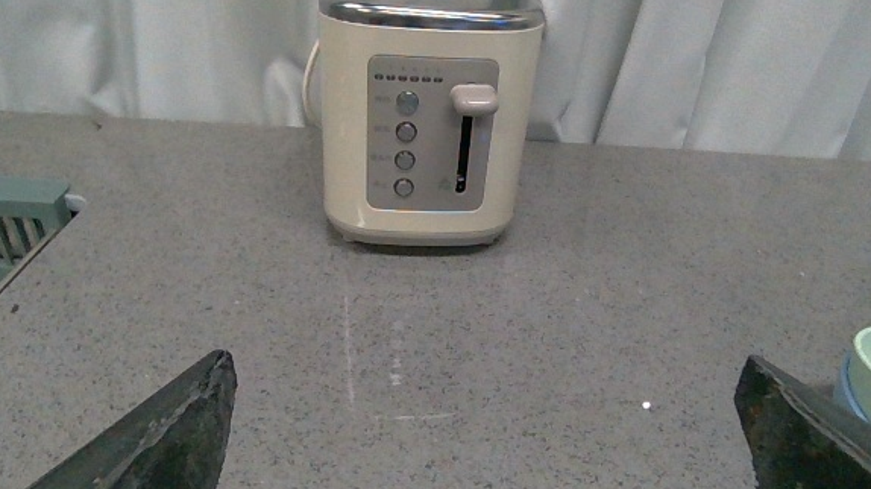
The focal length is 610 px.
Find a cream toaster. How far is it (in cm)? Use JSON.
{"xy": [430, 38], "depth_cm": 38.8}
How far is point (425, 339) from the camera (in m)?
0.40
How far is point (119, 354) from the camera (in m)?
0.37
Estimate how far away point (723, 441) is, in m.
0.34
